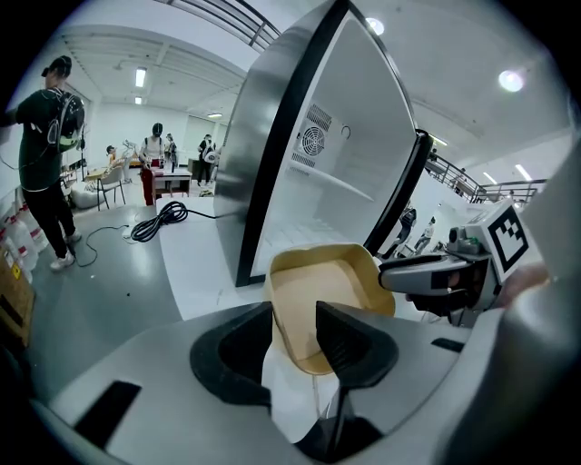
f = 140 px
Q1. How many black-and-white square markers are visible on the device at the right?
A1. There is one black-and-white square marker.

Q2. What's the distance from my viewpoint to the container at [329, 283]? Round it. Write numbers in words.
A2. fifteen centimetres

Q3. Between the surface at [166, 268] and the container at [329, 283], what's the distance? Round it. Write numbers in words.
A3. twenty-nine centimetres

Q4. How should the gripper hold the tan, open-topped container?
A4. Gently by its rim, keeping it level.

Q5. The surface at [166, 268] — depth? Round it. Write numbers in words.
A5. twenty centimetres

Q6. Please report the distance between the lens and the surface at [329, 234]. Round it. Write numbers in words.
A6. forty-six centimetres

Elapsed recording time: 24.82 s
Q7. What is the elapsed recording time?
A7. 24.82 s

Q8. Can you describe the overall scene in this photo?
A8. A wrist or gripper camera looks out over a bright indoor room with white walls and ceiling lights. Black gripper fingers are near a tan open container, with an open fridge-like appliance behind it. Several people are in the background, including one on the left wearing a backpack.

